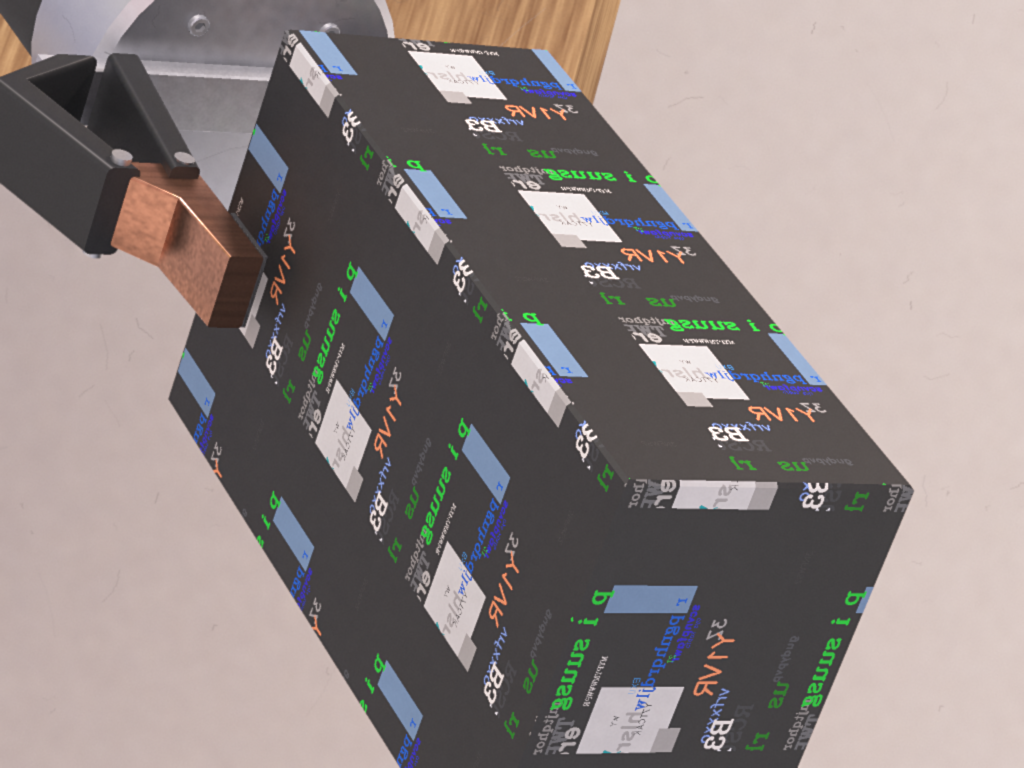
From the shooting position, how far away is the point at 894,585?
6.500ft

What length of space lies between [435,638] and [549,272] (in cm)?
7.6

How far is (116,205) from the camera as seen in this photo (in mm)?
901

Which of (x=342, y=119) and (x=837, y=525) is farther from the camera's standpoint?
(x=342, y=119)

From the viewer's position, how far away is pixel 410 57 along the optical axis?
899 mm

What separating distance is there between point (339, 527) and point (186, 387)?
0.08 metres

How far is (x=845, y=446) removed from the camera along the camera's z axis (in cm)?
80.8

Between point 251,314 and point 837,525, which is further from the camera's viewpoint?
point 251,314

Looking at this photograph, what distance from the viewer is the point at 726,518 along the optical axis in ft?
2.58

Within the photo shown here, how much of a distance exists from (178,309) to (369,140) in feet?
4.23

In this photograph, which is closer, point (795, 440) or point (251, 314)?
point (795, 440)

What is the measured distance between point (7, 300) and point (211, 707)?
28.4 cm

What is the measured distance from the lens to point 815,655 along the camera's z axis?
818 mm

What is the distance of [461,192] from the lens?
0.85 meters

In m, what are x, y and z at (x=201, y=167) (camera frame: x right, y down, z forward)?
(-0.072, -0.050, 0.977)

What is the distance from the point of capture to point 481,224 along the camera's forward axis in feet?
2.76

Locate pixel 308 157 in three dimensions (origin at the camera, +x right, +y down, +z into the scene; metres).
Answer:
(-0.043, -0.047, 0.882)

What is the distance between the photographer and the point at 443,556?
82.8 centimetres

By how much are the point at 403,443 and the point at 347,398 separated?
0.085 ft

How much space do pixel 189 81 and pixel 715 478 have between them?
223 millimetres

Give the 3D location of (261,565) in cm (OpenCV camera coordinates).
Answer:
(-12.1, 8.8, 203.7)
